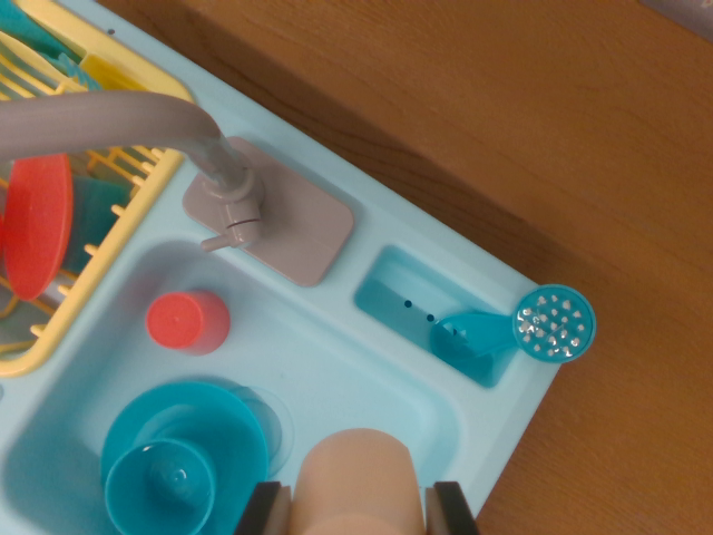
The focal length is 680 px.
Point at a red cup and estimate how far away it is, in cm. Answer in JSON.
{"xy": [188, 321], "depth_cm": 37.2}
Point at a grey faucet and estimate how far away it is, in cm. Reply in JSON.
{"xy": [228, 201], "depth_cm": 31.5}
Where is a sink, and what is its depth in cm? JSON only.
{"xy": [334, 368], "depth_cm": 42.6}
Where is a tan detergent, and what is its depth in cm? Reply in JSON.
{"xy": [359, 482], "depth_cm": 13.8}
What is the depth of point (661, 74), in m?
0.486
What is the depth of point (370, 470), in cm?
14.4
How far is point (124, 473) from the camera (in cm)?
38.4
